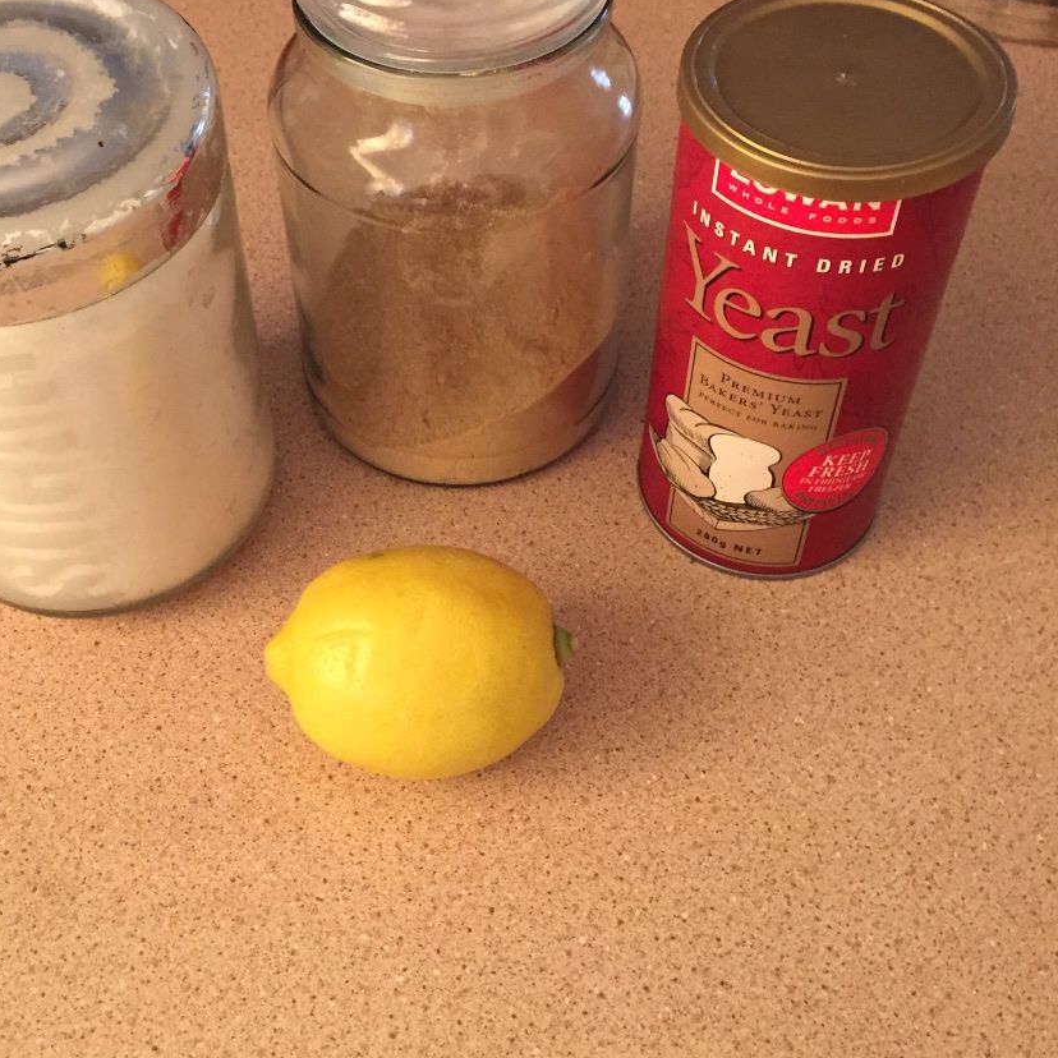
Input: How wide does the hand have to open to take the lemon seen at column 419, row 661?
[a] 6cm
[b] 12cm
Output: [a] 6cm
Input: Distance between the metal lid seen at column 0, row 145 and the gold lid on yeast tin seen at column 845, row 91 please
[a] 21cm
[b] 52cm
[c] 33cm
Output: [a] 21cm
